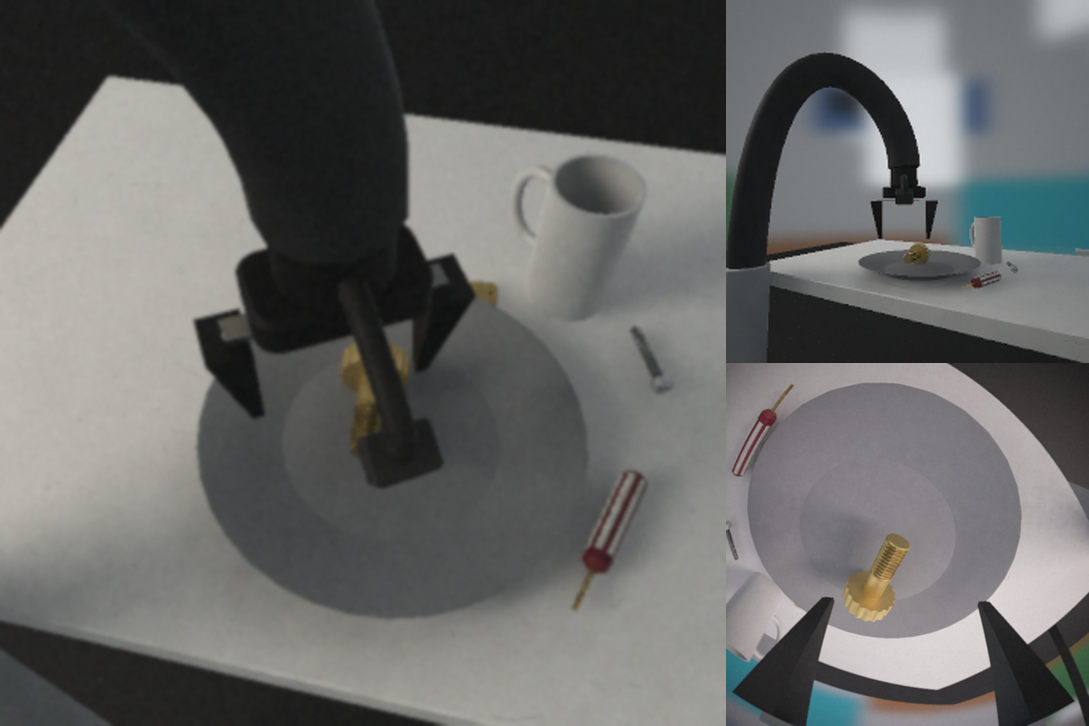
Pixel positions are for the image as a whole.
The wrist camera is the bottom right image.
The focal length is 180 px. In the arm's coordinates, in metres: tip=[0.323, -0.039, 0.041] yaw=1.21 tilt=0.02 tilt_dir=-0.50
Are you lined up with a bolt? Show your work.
Bolt: at (875, 582)
Spot straight below the gripper: (907, 551)
Offset right in the image ≈ -0.025 m
Offset up in the image ≈ -0.008 m
Image right, in the arm's axes = (cos(yaw), sin(yaw)) = (cos(1.21), sin(1.21)) = (0.353, 0.936)
Image up, in the arm's axes = (-sin(yaw), cos(yaw)) = (-0.936, 0.353)
Move = offset right × image right + offset up × image up = -0.025 × (0.353, 0.936) + (-0.008) × (-0.936, 0.353) = (-0.001, -0.026) m
New position = tip + move = (0.323, -0.039) + (-0.001, -0.026) = (0.322, -0.065) m
Distance to move = √((-0.001)² + (-0.026)²) = 0.026 m
Lined up (within 0.02 m)? 0.026 ≥ 0.02, so no
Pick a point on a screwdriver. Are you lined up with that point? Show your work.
Screwdriver: at (755, 437)
Spot straight below the gripper: (907, 551)
Offset right in the image ≈ -0.133 m
Offset up in the image ≈ 0.118 m
Image right, in the arm's axes = (cos(yaw), sin(yaw)) = (cos(1.21), sin(1.21)) = (0.353, 0.936)
Image up, in the arm's axes = (-sin(yaw), cos(yaw)) = (-0.936, 0.353)
Move = offset right × image right + offset up × image up = -0.133 × (0.353, 0.936) + 0.118 × (-0.936, 0.353) = (-0.157, -0.083) m
New position = tip + move = (0.323, -0.039) + (-0.157, -0.083) = (0.166, -0.122) m
Distance to move = √((-0.157)² + (-0.083)²) = 0.178 m
Lined up (within 0.02 m)? 0.178 ≥ 0.02, so no
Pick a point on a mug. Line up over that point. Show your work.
Mug: at (752, 615)
Spot straight below the gripper: (907, 551)
Offset right in the image ≈ -0.185 m
Offset up in the image ≈ -0.062 m
Image right, in the arm's axes = (cos(yaw), sin(yaw)) = (cos(1.21), sin(1.21)) = (0.353, 0.936)
Image up, in the arm's axes = (-sin(yaw), cos(yaw)) = (-0.936, 0.353)
Move = offset right × image right + offset up × image up = -0.185 × (0.353, 0.936) + (-0.062) × (-0.936, 0.353) = (-0.007, -0.195) m
New position = tip + move = (0.323, -0.039) + (-0.007, -0.195) = (0.316, -0.234) m
Distance to move = √((-0.007)² + (-0.195)²) = 0.195 m
Lined up before moving (within 0.02 m)? 0.195 ≥ 0.02, so no
